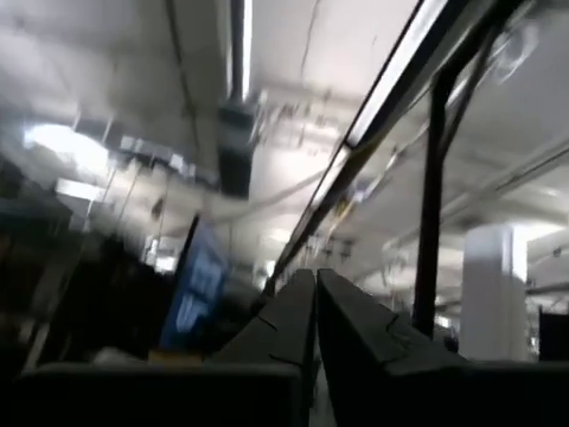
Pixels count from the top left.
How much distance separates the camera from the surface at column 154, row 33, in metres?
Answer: 2.25 meters
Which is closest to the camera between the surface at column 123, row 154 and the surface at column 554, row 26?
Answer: the surface at column 554, row 26
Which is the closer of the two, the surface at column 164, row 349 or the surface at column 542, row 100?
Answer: the surface at column 164, row 349
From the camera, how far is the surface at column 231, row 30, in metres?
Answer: 2.11 meters
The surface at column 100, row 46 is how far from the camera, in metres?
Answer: 2.44 meters
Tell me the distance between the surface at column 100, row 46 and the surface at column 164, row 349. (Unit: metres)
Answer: 2.12 meters
